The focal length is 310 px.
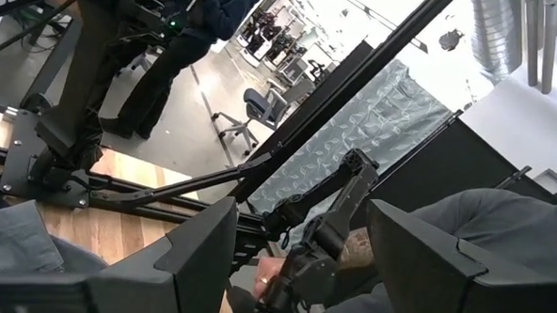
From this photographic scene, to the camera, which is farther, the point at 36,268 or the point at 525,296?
the point at 36,268

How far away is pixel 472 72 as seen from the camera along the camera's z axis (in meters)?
3.478

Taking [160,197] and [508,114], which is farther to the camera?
[508,114]

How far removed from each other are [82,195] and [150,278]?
23.80 inches

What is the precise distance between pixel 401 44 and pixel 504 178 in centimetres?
182.1

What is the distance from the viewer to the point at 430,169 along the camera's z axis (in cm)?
212.7

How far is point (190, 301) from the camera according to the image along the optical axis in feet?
0.205

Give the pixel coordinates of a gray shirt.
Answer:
(504, 224)

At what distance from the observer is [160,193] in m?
0.638

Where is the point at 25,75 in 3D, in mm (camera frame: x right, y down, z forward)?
(-1550, -497, 1868)

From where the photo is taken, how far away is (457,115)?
2.126 meters

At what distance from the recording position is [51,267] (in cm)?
39.4

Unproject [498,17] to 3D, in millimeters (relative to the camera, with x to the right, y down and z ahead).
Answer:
(2231, -1414, 3067)

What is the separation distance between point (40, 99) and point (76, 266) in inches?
15.56

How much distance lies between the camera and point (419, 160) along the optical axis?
85.46 inches

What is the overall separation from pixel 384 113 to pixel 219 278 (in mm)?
2350

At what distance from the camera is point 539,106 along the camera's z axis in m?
3.061

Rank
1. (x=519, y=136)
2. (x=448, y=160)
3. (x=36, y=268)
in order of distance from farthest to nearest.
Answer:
(x=519, y=136)
(x=448, y=160)
(x=36, y=268)
